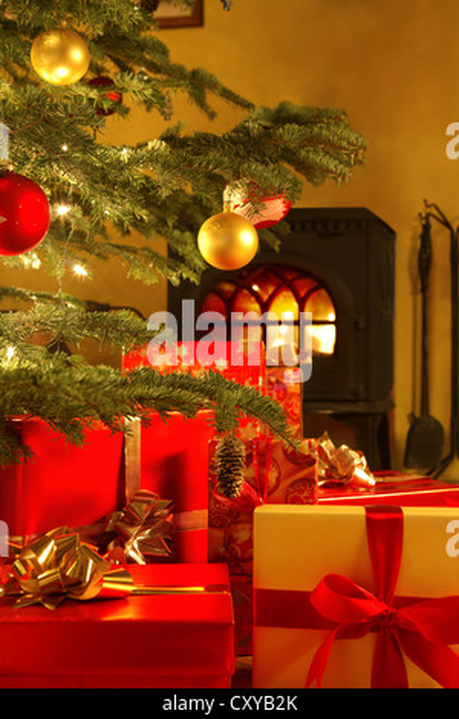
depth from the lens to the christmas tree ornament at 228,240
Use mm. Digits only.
1252
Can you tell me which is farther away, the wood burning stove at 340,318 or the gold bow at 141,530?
wood burning stove
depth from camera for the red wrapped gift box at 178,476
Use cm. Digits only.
117.5
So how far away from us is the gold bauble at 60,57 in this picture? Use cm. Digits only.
115.3
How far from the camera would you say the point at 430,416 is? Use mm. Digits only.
2777
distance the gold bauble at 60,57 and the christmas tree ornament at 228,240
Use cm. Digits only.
26.7
